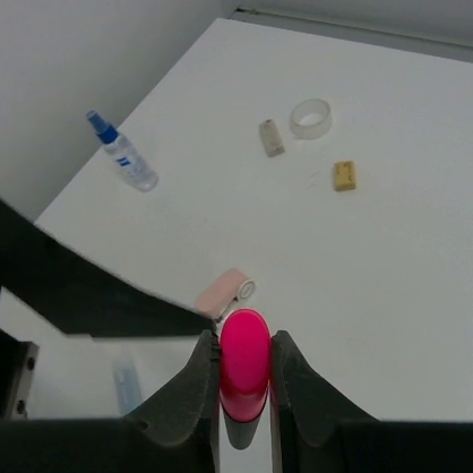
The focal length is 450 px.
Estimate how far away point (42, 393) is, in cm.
50.6
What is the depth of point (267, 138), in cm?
56.1
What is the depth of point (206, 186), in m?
0.571
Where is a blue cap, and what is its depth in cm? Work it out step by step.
Position in the image: (105, 130)
Edge pixels: (87, 114), (113, 140)
Span in pixels = √((113 − 87)² + (140 − 114)²) = 37 px
True span ≈ 4.0 cm
Depth = focal length × true span / span in pixels = 450 × 4.0 / 37 = 48.6 cm
